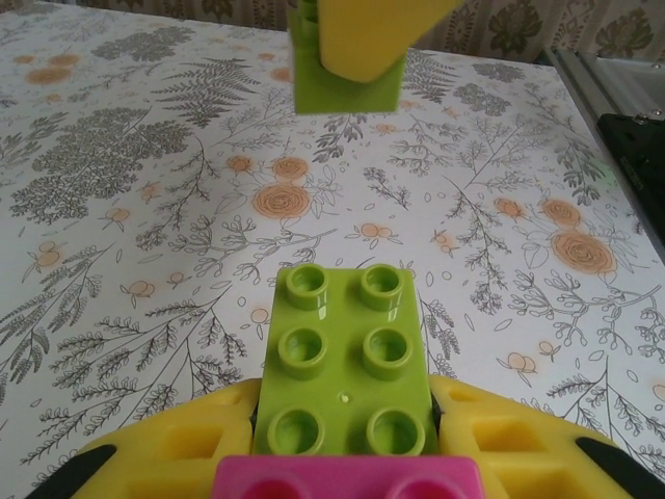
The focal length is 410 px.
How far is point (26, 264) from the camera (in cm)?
22.6
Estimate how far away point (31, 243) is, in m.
0.238
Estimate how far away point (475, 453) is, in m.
0.059
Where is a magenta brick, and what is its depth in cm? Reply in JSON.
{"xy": [245, 477], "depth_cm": 5.3}
